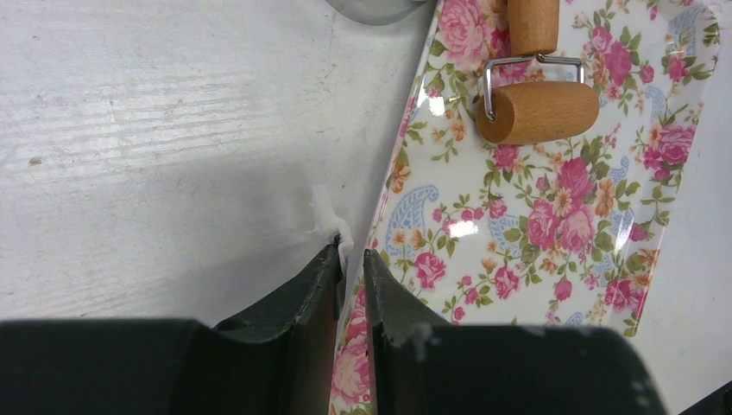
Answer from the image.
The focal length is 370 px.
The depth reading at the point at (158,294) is 5.8 inches.
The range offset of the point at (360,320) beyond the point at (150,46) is 1.8 inches.
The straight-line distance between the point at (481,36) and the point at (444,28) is 0.9 inches.
